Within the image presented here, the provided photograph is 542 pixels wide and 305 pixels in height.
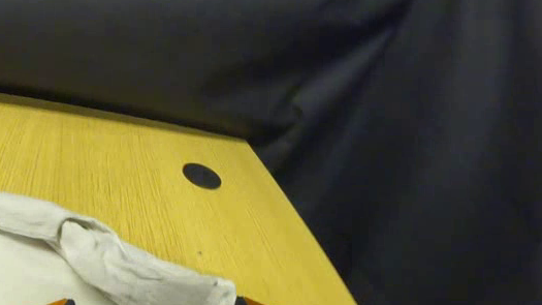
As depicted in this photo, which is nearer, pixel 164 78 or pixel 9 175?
pixel 9 175

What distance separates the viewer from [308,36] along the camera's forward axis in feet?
1.824

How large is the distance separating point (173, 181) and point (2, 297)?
0.261 m

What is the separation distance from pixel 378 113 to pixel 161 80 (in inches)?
18.77

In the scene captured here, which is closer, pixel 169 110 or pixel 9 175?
pixel 9 175

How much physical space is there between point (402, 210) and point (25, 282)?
664 millimetres

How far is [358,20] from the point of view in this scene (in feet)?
1.935

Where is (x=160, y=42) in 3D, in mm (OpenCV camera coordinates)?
(-149, -182, 436)

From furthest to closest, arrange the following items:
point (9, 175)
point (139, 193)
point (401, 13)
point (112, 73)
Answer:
point (401, 13), point (112, 73), point (139, 193), point (9, 175)

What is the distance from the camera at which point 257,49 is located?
0.522 m

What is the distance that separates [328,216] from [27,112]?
2.104 feet

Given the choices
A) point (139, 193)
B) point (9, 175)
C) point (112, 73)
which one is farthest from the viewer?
point (112, 73)

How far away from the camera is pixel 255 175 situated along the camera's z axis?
0.510 meters

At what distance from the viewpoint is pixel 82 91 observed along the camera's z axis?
16.71 inches

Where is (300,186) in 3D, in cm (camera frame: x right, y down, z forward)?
(7.1, 8.6, 75.4)

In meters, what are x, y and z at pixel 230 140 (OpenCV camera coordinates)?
(-0.071, -0.025, 0.592)

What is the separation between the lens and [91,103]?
44.8 cm

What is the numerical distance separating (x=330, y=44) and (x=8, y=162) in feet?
1.850

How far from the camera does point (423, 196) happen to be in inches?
24.87

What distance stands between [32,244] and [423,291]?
674 mm

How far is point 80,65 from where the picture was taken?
401 mm

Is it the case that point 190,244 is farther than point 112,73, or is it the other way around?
point 112,73

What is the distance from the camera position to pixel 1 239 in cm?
17.0
